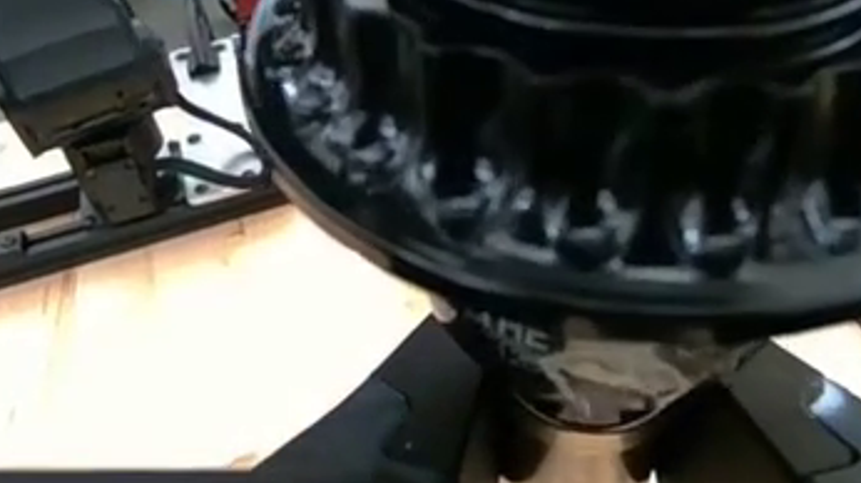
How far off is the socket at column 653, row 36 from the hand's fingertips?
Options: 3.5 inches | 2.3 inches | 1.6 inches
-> 2.3 inches
